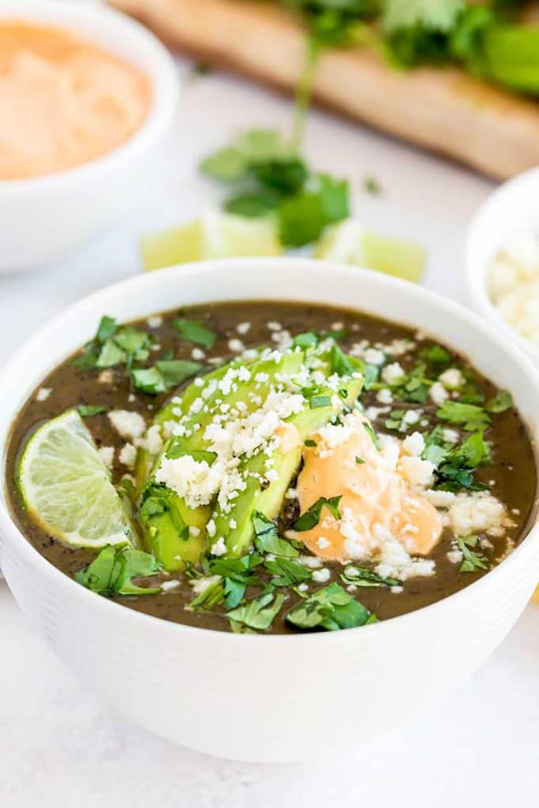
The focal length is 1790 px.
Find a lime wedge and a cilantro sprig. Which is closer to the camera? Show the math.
Lime wedge: at (210, 241), depth ≈ 64.6 cm
Cilantro sprig: at (119, 572), depth ≈ 45.6 cm
Comparison: 45.6 < 64.6
Closer: cilantro sprig
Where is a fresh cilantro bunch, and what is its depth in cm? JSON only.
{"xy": [277, 186], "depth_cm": 73.1}
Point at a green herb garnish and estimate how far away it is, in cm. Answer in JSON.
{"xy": [329, 611], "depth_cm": 44.2}
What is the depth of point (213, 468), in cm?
47.8
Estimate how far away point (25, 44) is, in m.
0.748
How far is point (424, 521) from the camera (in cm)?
47.3
